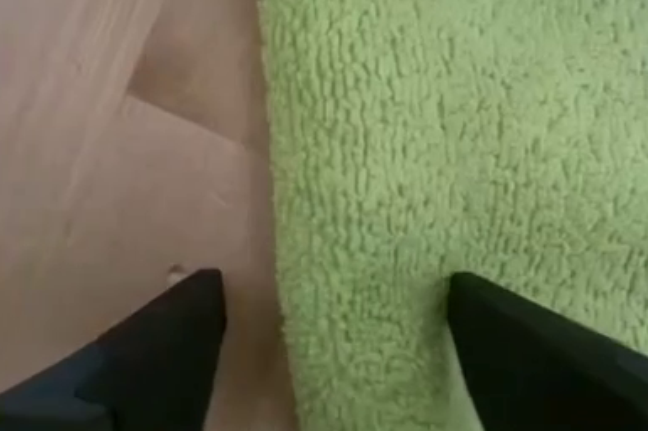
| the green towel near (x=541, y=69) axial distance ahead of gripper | 0.02 m |
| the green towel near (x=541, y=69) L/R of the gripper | right |
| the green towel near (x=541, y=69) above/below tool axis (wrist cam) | up 0.04 m |
